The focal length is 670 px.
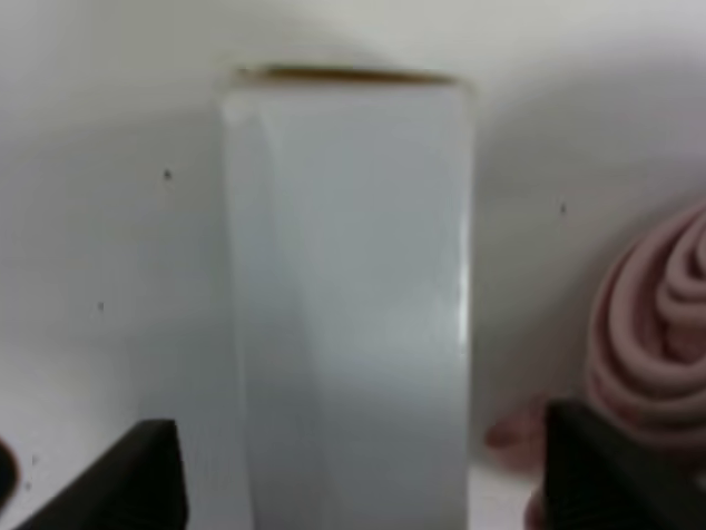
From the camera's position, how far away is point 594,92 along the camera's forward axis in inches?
5.64

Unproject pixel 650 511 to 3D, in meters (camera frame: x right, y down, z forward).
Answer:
(0.037, 0.031, 0.085)

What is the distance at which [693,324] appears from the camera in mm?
120

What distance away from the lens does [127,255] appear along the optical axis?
0.492 feet

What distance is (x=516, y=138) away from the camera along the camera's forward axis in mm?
146

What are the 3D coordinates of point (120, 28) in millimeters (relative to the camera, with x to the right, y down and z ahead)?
(-47, -48, 139)

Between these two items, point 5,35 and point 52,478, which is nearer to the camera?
point 5,35

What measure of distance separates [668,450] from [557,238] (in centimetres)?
5.3

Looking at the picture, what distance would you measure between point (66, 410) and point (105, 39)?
0.083 meters

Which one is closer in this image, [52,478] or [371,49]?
[371,49]

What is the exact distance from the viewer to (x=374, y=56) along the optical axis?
5.57 inches

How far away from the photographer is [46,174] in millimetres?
146

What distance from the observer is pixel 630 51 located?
0.142 m

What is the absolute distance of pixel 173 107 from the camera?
0.470ft

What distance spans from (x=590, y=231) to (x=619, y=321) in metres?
0.024

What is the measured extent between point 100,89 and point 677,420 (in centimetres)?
12.6
